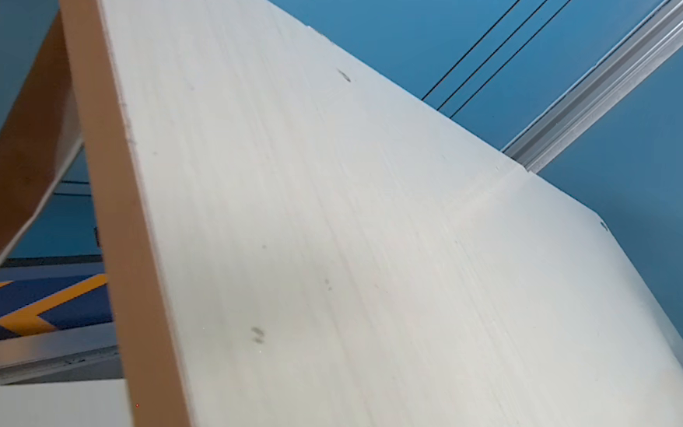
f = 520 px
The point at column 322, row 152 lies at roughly 15.4 cm from the camera.
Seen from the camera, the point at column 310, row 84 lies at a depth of 17.0 cm.
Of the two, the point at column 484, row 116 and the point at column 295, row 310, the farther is the point at column 484, row 116.
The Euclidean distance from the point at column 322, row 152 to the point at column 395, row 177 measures 2.9 cm.
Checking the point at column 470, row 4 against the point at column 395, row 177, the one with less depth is the point at column 395, row 177.
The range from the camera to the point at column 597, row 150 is 65.8 cm.
